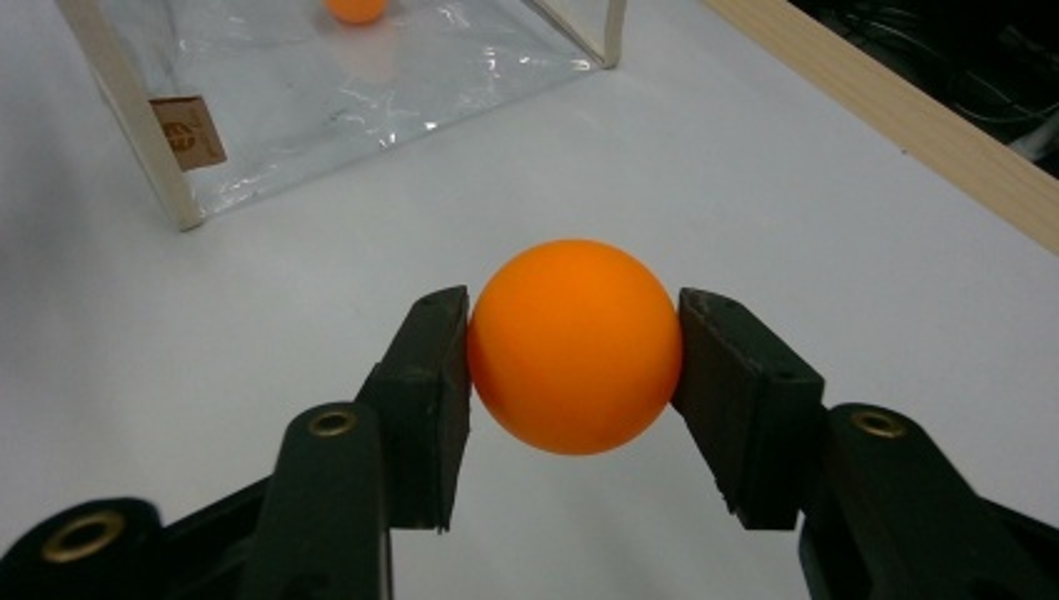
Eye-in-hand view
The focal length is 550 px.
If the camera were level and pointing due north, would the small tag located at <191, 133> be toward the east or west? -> west
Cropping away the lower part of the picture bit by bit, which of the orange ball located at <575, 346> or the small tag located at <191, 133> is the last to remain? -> the small tag
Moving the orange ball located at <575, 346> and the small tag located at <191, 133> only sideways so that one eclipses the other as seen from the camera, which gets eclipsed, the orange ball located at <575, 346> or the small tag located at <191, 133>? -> the small tag
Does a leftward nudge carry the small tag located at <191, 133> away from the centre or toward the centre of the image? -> away from the centre
